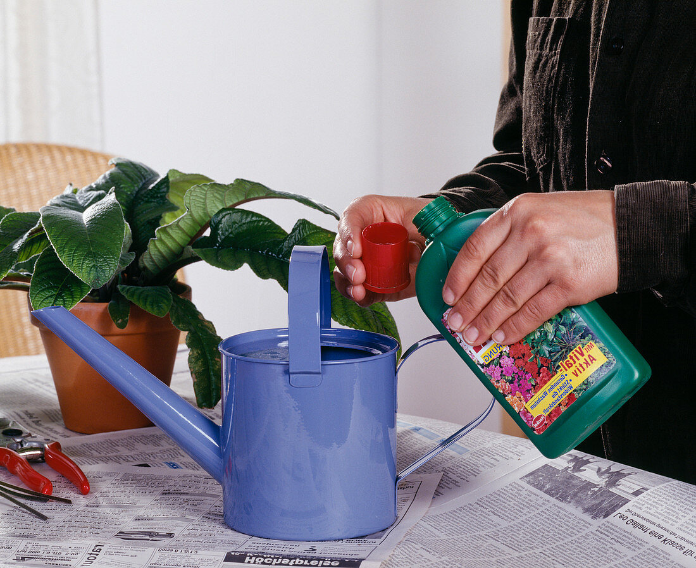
Q1. From end to end, how long is the red measuring cap at 385,257?
A1. It's about 0.060 m long.

Q2. How long is the green fertilizer bottle at 543,360 from one end to the other?
A2. About 0.212 m.

Q3. How wide does the hand have to open to take the red measuring cap at 385,257?
A3. That'd be about 0.039 m.

Q4. Q: distance between the blue watering can at 284,417 and the red measuring cap at 385,257?
A4. I'd say 0.171 m.

